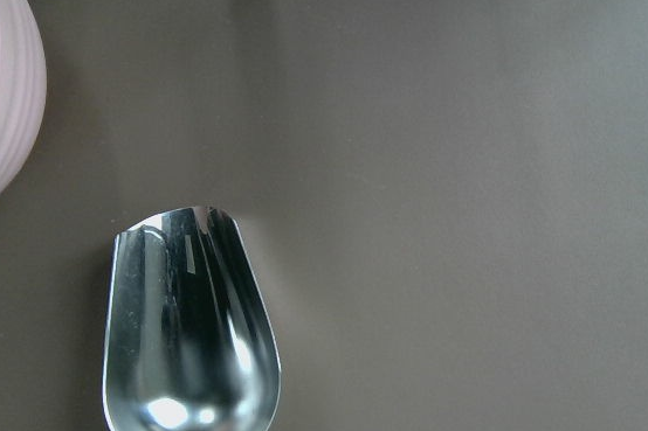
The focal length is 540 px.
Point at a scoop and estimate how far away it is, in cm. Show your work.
Location: (191, 354)
Endpoints: (105, 360), (280, 371)
Apparent span = √((280 − 105)² + (371 − 360)²) = 175 px
Actual span ≈ 9.8 cm
Depth = focal length × actual span ÷ apparent span = 540 × 9.8 ÷ 175 = 30.2 cm
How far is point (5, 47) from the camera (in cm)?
23.6
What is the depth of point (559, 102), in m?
0.321
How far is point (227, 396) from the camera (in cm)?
31.4
